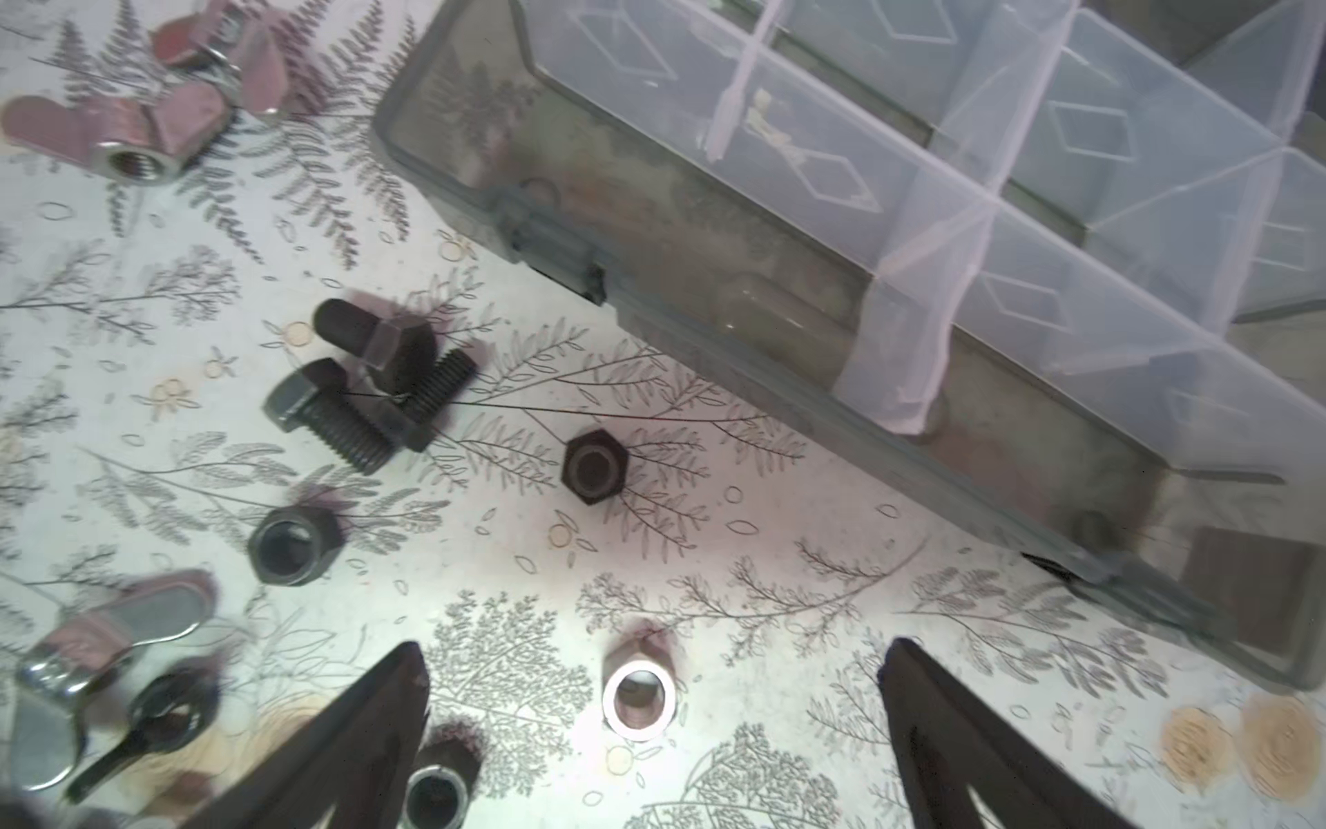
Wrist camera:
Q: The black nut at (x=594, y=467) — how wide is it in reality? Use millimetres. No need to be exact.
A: 23 millimeters
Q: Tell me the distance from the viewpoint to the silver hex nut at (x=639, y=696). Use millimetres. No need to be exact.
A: 157 millimeters
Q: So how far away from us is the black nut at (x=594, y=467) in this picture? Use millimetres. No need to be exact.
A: 154 millimeters
